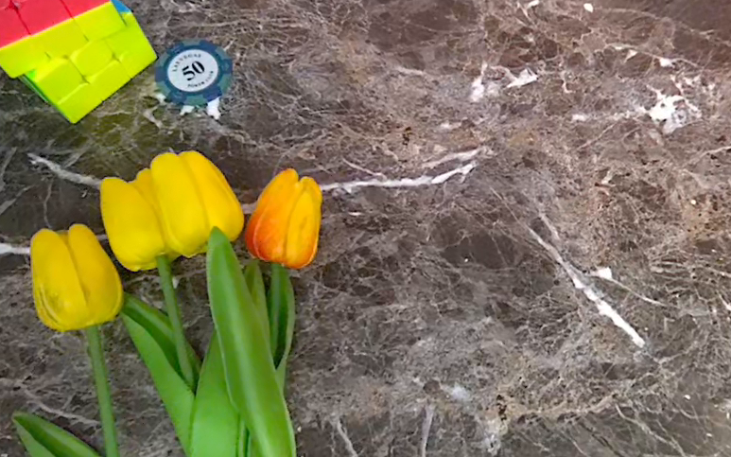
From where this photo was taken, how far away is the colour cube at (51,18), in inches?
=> 13.5in
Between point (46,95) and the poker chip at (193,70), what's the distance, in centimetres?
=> 6.9cm
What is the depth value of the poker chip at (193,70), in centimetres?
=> 39.3cm
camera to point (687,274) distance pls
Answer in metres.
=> 0.322m
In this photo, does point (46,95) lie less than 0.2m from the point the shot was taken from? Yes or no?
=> no
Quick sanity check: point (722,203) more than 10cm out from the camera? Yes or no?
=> yes
